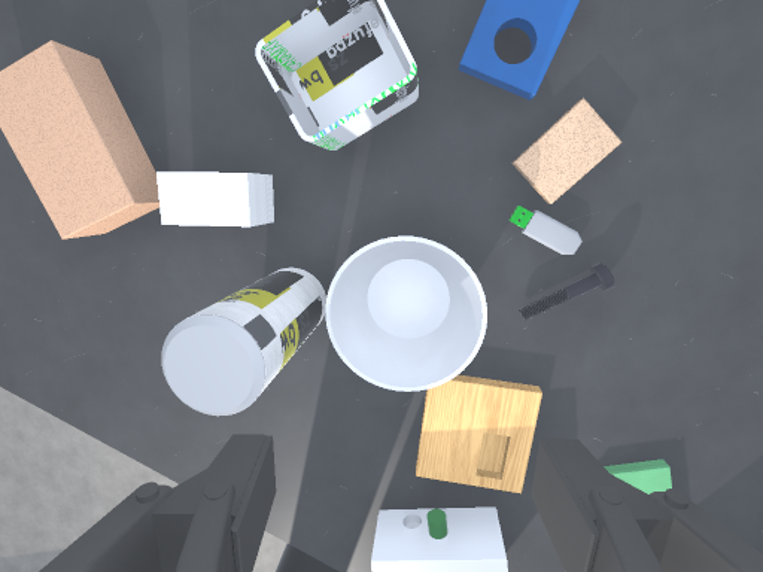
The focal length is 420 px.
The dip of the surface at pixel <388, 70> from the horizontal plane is 0°.
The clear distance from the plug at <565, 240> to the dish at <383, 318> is 5 cm.
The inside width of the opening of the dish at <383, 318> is 10 cm.
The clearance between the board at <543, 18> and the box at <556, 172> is 2 cm.
